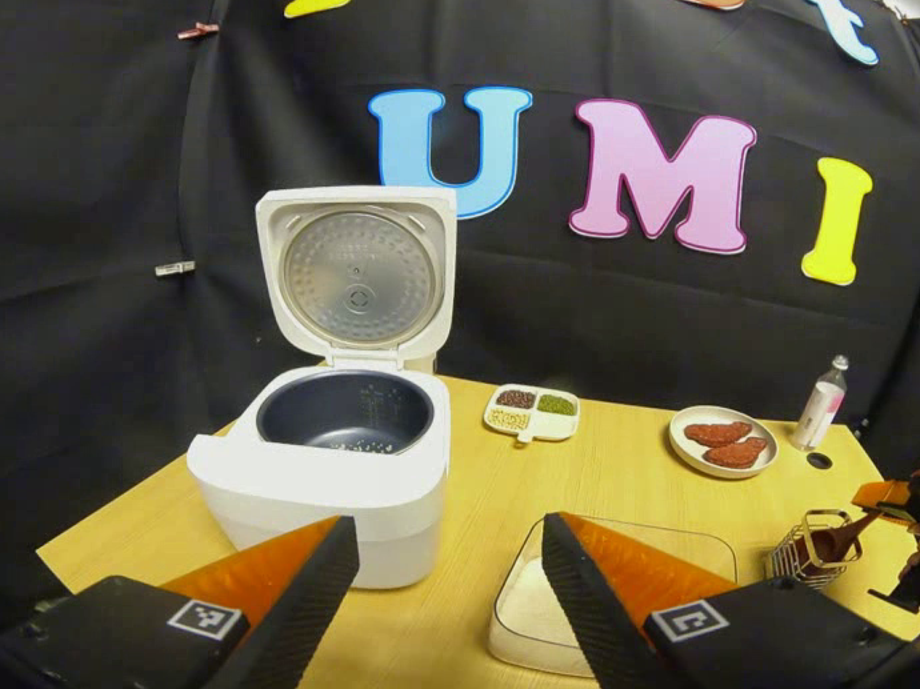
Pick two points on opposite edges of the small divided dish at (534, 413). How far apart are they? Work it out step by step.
Actual span: about 15.9 cm
Opposite edges: (486, 408), (577, 421)
Span in pixels = sqrt((577 - 486)^2 + (421 - 408)^2) = 92 px
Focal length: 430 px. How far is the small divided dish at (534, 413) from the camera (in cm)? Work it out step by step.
Distance = focal length * actual span / span in pixels = 430 * 15.9 / 92 = 74.3 cm
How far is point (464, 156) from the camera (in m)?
0.78
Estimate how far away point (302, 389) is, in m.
0.52
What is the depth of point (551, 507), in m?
0.49
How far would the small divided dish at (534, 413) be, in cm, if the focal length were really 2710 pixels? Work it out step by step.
Distance = focal length * actual span / span in pixels = 2710 * 15.9 / 92 = 468.4 cm
